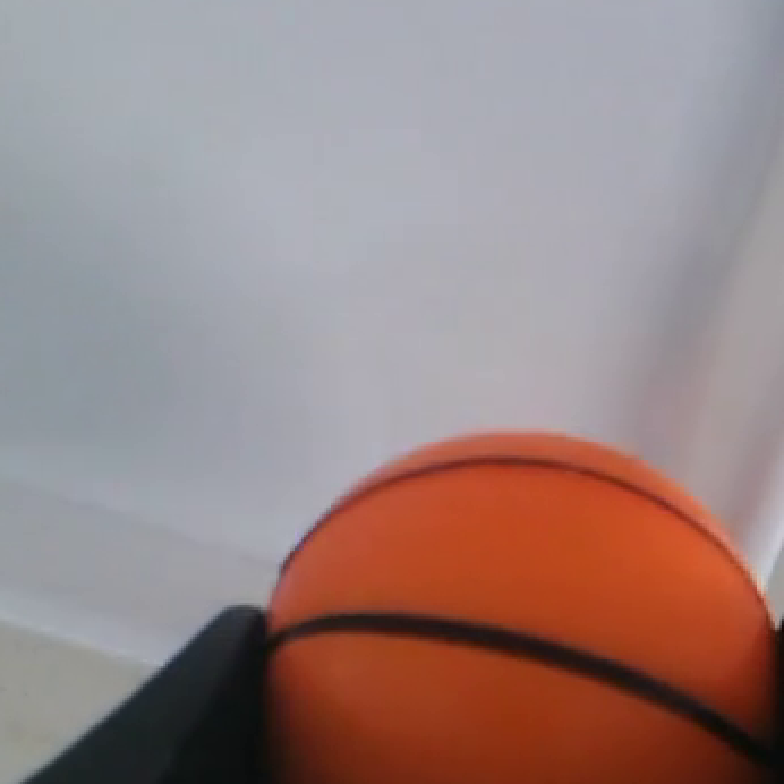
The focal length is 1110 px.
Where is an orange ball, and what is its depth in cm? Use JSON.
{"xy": [522, 667], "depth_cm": 9.8}
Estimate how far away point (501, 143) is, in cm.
16.3
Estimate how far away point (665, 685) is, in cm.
10.0
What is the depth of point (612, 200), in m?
0.164
